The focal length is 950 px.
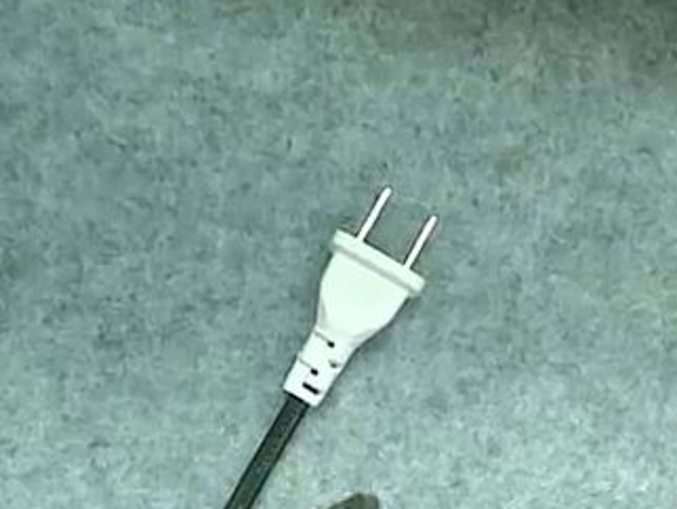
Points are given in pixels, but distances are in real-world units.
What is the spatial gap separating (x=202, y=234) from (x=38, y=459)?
0.062 metres

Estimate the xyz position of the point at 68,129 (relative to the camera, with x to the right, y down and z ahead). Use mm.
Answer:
(-61, -28, 232)

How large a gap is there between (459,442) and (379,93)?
8.9cm

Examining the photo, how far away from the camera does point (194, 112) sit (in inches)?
9.27

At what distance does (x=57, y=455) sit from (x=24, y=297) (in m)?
0.036

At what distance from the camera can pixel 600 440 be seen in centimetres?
22.9

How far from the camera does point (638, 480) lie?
22.8 cm

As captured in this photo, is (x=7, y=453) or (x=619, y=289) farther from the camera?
(x=619, y=289)

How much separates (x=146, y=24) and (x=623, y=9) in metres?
0.122

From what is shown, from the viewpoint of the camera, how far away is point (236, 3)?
0.242m

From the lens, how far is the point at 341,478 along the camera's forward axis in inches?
8.71

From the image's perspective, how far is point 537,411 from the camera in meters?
0.229

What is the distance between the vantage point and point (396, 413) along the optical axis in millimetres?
226

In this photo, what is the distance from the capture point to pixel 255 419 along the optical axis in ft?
0.729

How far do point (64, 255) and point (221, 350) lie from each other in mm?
41

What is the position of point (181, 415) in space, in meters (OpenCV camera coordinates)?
(-0.036, 0.037, 0.221)

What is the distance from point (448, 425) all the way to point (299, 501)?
0.131 ft

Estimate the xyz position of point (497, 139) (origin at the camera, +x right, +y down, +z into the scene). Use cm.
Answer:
(4.0, -2.9, 24.2)

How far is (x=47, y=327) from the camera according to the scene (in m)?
0.222
